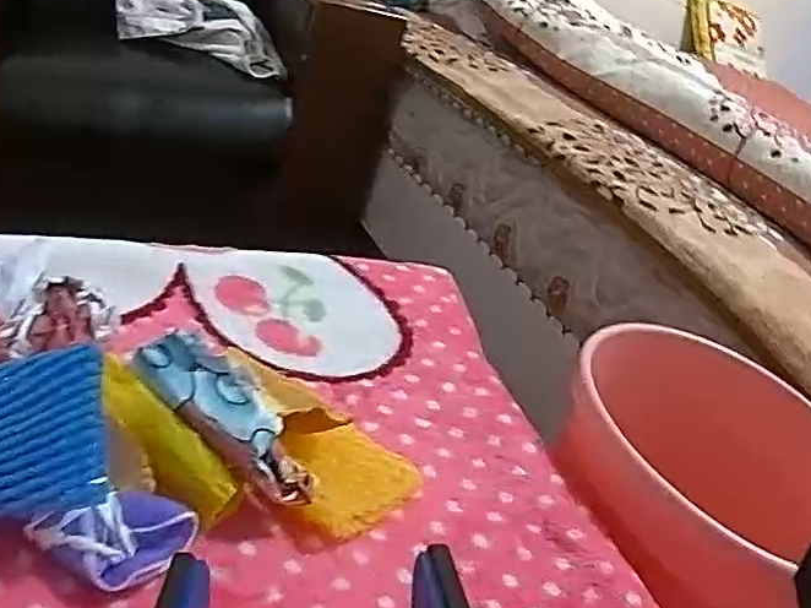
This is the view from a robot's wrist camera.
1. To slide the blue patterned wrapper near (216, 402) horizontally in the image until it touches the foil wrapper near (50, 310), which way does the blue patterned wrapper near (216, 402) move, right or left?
Left.
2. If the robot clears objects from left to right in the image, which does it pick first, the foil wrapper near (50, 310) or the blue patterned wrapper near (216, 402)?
The foil wrapper.
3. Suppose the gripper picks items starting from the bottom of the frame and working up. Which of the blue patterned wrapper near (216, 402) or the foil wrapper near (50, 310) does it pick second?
The foil wrapper.
